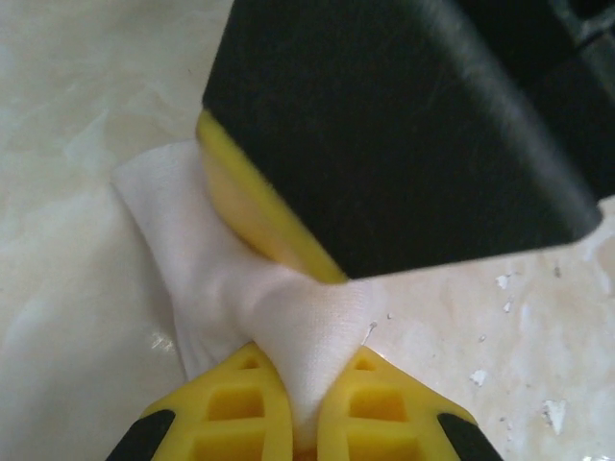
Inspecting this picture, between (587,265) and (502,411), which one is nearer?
(502,411)

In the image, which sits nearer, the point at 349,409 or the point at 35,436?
the point at 349,409

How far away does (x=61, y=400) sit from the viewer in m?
0.09

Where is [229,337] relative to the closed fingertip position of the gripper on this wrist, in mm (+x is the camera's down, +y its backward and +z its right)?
(-8, -2, -19)

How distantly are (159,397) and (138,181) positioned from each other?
6.1 centimetres

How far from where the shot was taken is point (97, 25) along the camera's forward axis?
0.427ft

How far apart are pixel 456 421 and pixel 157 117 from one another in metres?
0.12

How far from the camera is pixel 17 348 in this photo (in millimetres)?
91

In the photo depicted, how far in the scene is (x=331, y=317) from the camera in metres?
0.08

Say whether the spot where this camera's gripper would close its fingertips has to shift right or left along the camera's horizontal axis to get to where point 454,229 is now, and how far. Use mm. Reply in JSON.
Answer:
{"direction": "right", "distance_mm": 19}

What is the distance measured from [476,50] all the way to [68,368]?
0.11m

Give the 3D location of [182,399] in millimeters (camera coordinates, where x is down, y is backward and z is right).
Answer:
(30, -67, -21)

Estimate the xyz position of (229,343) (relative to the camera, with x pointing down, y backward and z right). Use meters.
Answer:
(0.028, -0.096, -0.018)

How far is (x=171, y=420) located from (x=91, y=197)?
76 millimetres

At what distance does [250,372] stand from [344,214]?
42 mm

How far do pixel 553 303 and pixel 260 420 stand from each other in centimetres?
17.6

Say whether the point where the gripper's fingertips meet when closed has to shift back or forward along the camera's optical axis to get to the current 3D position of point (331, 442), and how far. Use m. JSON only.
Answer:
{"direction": "back", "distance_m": 0.039}

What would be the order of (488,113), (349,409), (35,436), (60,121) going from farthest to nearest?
(60,121) → (35,436) → (349,409) → (488,113)

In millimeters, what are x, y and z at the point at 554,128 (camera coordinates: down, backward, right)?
(-13, -45, 31)

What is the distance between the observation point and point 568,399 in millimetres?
163

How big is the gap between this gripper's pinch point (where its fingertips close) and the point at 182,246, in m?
0.05

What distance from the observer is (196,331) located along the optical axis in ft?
0.33

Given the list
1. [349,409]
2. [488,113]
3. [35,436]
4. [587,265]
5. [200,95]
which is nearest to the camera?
[488,113]

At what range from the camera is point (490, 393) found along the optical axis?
0.479 feet

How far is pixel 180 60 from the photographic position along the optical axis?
0.14 m

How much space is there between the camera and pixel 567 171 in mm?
44

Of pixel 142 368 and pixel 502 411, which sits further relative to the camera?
pixel 502 411
